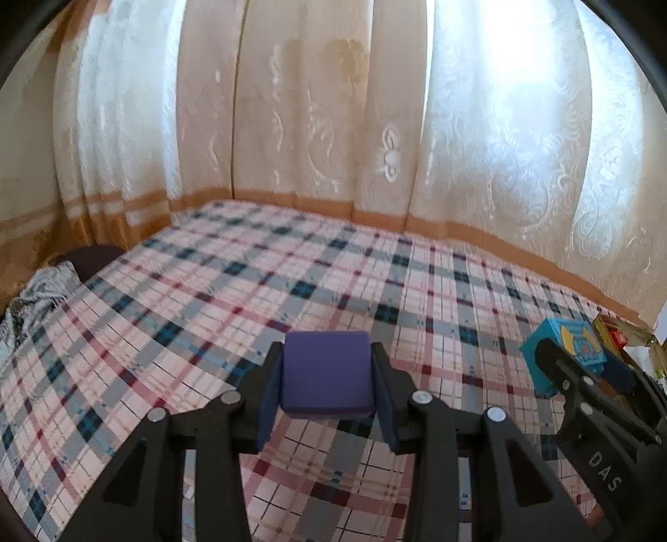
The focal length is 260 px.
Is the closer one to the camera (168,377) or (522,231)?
(168,377)

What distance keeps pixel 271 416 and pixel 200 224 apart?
36.5cm

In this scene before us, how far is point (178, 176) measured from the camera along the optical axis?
1.317 ft

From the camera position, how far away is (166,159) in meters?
0.378

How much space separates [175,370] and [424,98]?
391 millimetres

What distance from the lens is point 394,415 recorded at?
7.0 centimetres

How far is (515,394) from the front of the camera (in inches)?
6.25

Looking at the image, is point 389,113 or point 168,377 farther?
point 389,113

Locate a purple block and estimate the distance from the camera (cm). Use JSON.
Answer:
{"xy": [326, 374], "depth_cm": 10.1}

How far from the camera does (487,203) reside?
322 millimetres

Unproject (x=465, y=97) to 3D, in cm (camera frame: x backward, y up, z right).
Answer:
(-22.5, 24.1, 17.9)

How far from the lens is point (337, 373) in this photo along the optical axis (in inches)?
3.97

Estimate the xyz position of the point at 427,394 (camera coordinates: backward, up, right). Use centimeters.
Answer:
(-7.5, -3.7, 3.4)

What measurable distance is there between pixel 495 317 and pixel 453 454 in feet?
0.804

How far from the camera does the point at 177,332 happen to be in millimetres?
188

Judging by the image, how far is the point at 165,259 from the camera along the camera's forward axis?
27.4cm

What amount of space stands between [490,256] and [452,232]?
7.5 cm

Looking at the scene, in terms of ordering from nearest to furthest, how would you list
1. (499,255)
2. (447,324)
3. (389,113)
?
(447,324)
(389,113)
(499,255)
